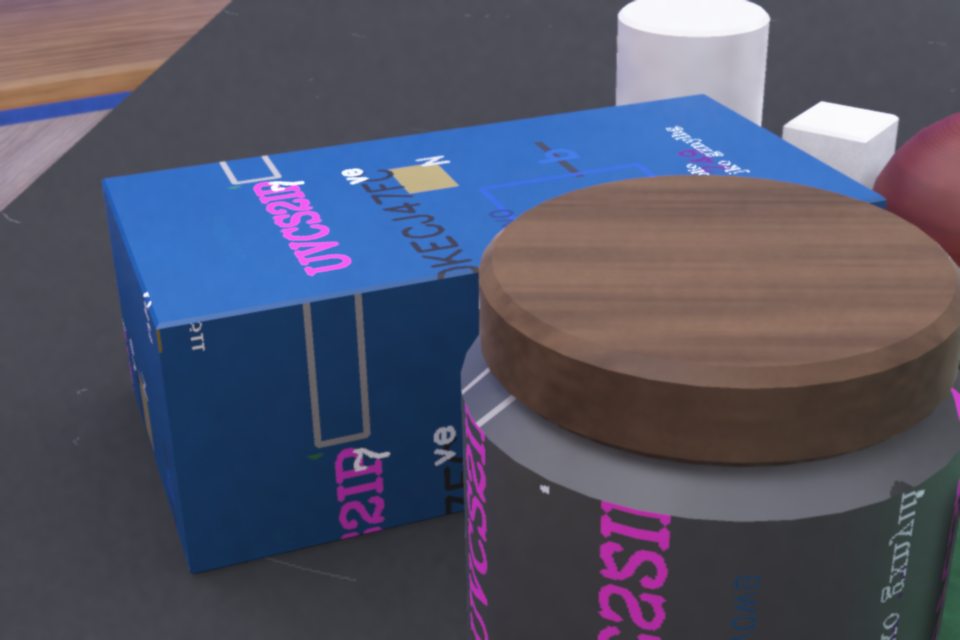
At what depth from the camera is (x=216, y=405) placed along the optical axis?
10.78 inches

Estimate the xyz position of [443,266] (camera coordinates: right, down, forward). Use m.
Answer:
(-0.008, -0.011, 0.284)

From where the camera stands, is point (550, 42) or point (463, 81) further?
point (550, 42)

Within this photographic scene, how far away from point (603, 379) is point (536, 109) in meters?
0.40

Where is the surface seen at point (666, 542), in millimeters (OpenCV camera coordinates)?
(25, 29, 179)

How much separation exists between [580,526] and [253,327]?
0.349 feet

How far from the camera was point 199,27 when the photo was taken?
65.05 inches

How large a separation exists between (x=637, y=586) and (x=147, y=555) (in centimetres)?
14.7

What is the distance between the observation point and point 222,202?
317 mm

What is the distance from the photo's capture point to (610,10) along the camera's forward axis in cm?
70.2

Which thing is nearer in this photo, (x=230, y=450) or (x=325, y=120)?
(x=230, y=450)

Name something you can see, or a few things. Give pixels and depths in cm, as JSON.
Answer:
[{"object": "jar", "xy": [711, 418], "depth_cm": 17.3}]

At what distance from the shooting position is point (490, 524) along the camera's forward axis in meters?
0.20

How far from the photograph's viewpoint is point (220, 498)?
0.930 feet

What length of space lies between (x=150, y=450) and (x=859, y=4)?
0.50 m

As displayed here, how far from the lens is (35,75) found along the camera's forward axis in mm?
1486

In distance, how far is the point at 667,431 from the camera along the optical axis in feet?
0.58

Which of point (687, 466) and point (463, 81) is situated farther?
point (463, 81)
